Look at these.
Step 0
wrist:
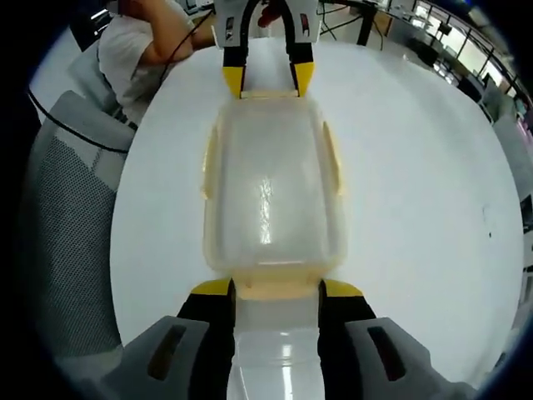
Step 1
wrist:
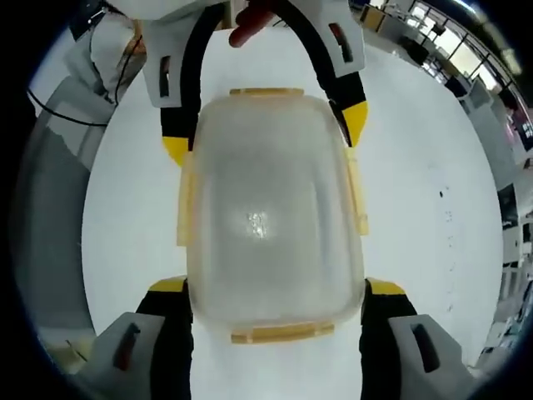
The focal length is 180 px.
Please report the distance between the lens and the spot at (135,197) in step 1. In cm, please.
16.9
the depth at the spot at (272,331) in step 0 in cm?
12.0
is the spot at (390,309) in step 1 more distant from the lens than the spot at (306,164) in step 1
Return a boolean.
false
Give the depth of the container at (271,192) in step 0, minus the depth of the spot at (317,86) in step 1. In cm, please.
-8.1
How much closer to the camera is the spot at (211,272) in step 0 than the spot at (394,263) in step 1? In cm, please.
2.7
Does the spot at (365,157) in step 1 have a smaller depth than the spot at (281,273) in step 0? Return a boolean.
false
